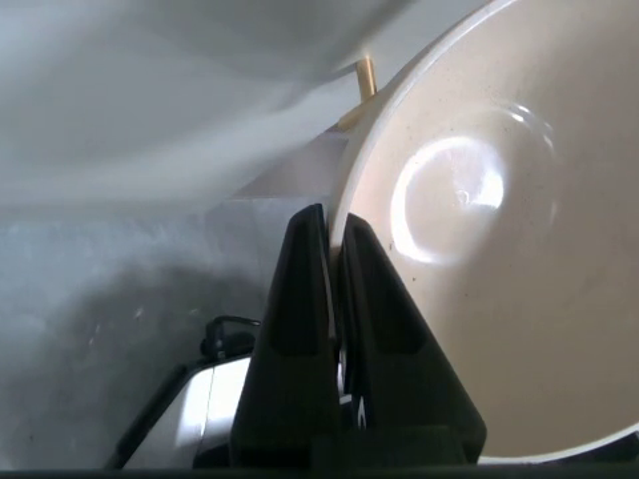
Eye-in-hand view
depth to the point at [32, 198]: 426 millimeters
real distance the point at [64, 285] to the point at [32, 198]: 282 millimeters
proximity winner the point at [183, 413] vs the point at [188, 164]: the point at [188, 164]
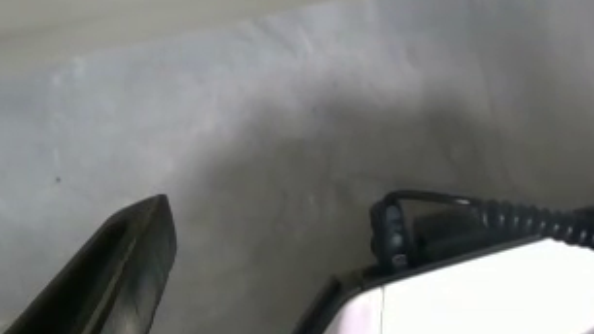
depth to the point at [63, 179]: 663 millimeters
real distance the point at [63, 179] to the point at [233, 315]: 218 millimeters
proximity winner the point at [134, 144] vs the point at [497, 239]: the point at [497, 239]
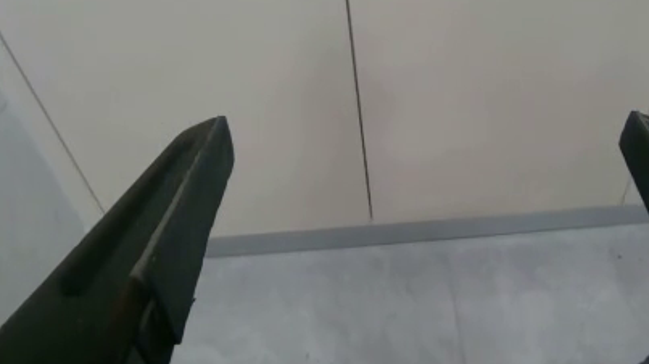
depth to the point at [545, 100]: 682 millimeters
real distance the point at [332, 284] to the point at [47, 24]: 557 millimeters
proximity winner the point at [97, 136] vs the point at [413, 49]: the point at [413, 49]
